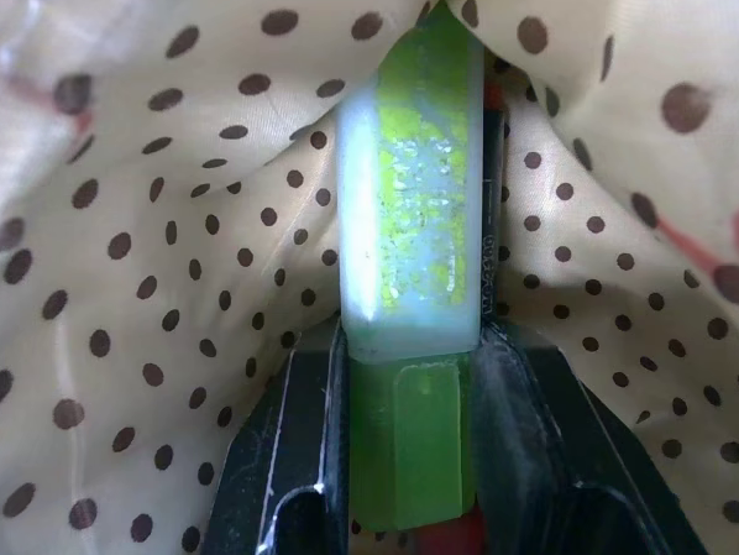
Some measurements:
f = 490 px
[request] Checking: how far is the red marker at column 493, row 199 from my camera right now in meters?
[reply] approx. 0.087 meters
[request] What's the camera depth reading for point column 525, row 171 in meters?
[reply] approx. 0.099 meters
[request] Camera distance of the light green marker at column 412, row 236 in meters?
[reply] approx. 0.081 meters
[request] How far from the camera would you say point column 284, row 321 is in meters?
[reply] approx. 0.097 meters
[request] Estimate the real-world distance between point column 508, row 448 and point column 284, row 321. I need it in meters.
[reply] approx. 0.049 meters
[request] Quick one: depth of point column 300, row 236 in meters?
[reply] approx. 0.097 meters
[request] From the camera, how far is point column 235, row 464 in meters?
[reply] approx. 0.063 meters
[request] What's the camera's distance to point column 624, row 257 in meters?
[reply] approx. 0.096 meters
